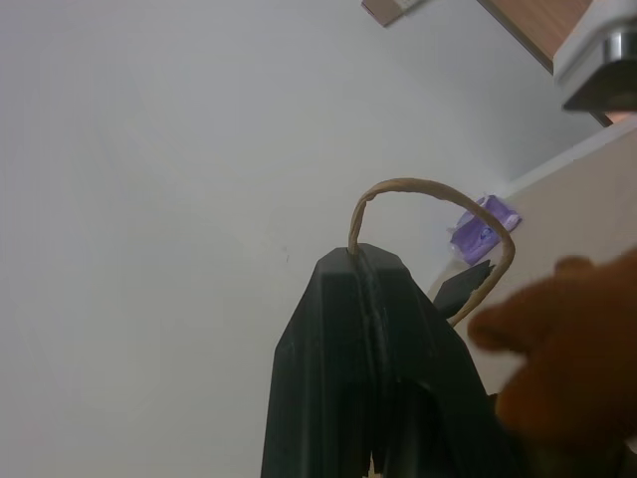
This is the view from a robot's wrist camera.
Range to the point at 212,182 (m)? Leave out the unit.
0.763
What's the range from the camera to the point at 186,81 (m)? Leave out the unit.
0.787
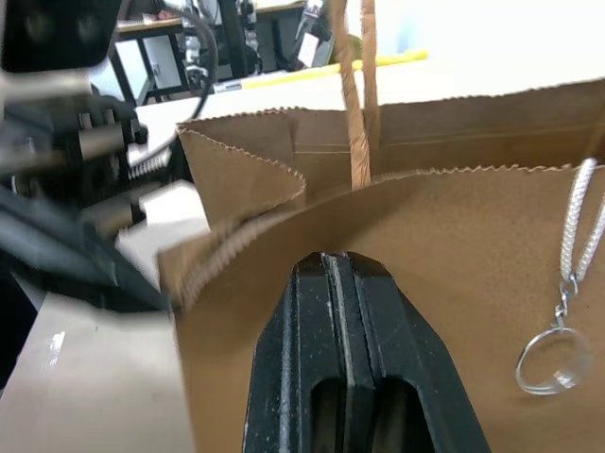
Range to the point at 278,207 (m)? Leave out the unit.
0.098
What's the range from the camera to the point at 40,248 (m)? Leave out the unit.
0.100
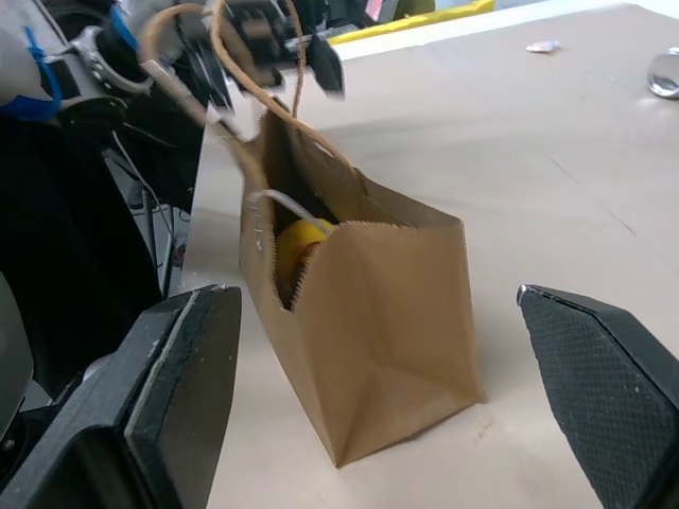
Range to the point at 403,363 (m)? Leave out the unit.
0.208
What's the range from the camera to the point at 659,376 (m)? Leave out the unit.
0.062
